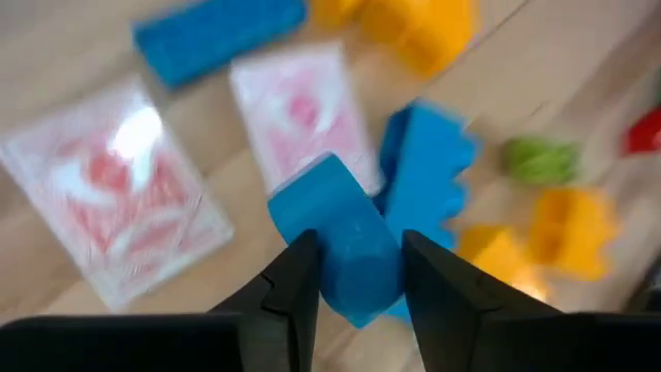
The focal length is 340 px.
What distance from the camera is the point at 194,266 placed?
7.38 inches

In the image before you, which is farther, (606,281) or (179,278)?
(606,281)

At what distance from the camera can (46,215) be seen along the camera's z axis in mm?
151

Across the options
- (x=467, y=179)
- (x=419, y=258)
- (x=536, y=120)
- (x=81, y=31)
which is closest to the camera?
(x=419, y=258)

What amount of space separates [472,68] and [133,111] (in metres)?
0.235

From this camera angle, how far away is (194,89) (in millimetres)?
191

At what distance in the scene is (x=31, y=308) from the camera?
16.2 centimetres

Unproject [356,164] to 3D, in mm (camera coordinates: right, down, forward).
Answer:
(15, -15, 203)

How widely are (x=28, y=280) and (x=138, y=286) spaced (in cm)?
5.4

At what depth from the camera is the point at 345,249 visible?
9.8 cm

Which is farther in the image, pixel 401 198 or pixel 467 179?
pixel 467 179

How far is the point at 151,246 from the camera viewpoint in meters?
0.166

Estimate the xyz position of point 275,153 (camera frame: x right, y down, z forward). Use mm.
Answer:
(-32, -20, 187)

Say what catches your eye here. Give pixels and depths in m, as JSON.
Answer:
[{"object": "larger blue brick", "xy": [429, 176], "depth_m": 0.205}, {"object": "small blue brick", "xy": [347, 243], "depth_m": 0.099}]

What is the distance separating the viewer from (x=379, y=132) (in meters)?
0.230

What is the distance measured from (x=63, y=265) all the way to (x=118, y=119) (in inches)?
3.10

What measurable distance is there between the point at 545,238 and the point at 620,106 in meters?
0.170

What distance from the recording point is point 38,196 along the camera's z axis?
15.1 centimetres
